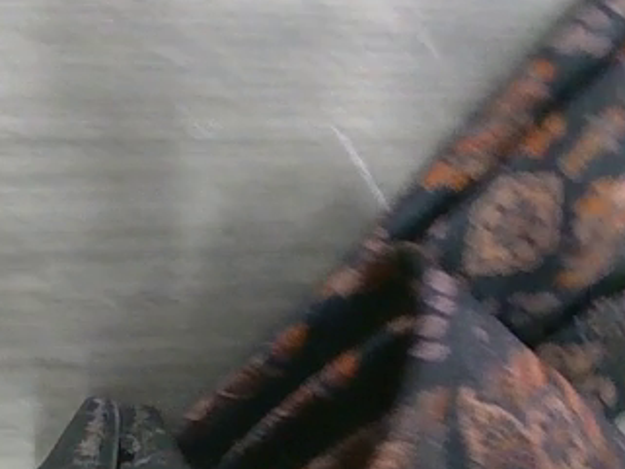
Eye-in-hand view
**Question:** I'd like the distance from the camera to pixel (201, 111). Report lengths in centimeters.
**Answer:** ~13.1 centimeters

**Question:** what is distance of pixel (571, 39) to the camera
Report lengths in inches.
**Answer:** ~6.0 inches

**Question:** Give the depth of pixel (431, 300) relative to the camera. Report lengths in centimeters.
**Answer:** ~13.9 centimeters

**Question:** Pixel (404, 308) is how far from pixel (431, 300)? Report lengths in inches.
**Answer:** ~0.5 inches

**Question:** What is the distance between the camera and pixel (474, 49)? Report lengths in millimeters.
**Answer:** ~147 millimeters

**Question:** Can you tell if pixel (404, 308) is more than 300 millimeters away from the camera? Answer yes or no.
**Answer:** No

